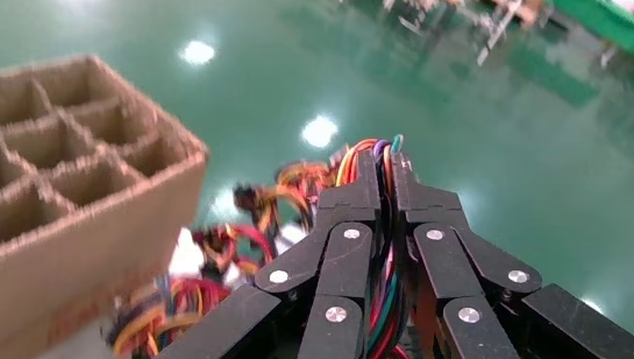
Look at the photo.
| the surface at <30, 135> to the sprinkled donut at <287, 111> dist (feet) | No sprinkled donut visible. |
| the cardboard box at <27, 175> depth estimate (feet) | 2.0 |
